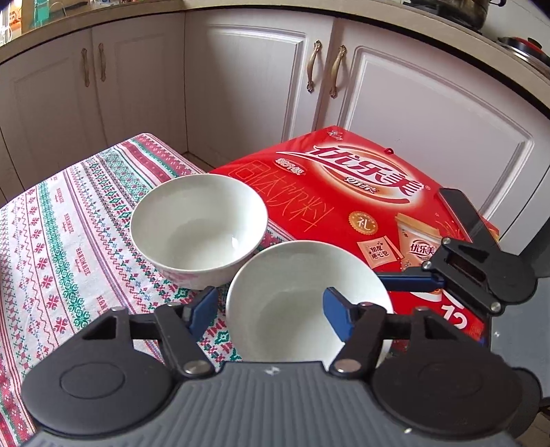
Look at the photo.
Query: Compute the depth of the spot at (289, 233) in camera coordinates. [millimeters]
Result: 272 millimeters, roughly.
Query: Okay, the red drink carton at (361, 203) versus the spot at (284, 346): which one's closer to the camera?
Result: Should be the spot at (284, 346).
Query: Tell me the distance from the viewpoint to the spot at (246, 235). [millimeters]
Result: 225 millimeters or so.
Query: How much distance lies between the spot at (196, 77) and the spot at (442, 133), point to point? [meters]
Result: I get 0.874 meters.
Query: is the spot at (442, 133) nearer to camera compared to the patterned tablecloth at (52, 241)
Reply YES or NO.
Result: NO
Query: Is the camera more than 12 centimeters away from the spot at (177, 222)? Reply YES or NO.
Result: YES
